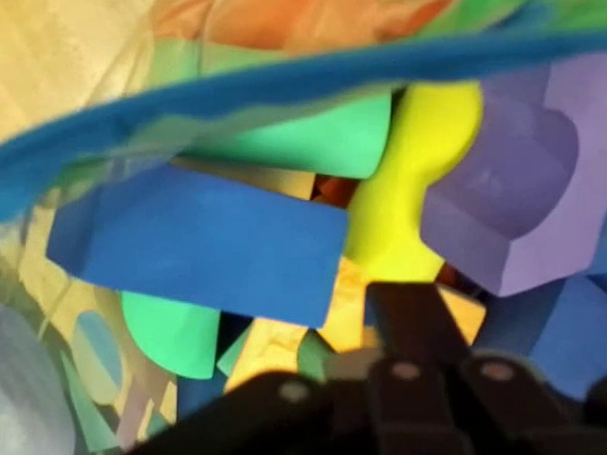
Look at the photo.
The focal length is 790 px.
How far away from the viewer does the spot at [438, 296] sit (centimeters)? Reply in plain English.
The spot at [438, 296] lies at roughly 16.0cm from the camera.
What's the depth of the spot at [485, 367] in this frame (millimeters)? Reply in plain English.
The z-distance from the camera to the spot at [485, 367] is 129mm.
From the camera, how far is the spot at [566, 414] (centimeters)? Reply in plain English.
The z-distance from the camera to the spot at [566, 414] is 11.9cm.
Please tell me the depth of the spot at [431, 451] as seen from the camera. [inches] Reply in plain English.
Looking through the camera, the spot at [431, 451] is about 3.9in away.
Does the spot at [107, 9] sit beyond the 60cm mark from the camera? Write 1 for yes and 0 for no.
0
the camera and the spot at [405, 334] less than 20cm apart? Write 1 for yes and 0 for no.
1
